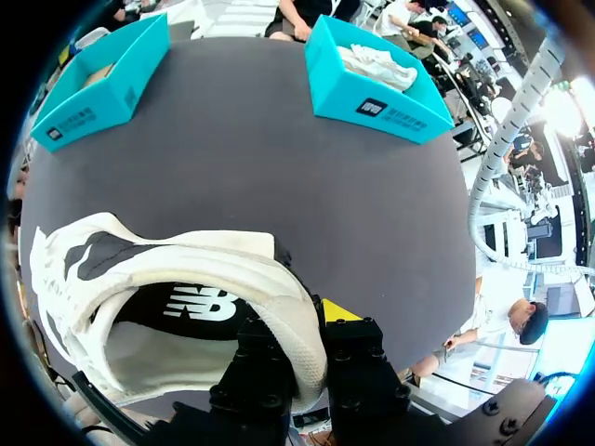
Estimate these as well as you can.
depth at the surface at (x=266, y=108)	33.4 centimetres
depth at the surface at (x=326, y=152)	36.9 centimetres
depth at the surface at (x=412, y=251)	42.4 centimetres
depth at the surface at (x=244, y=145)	31.2 centimetres
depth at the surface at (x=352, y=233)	36.7 centimetres
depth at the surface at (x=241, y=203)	30.0 centimetres
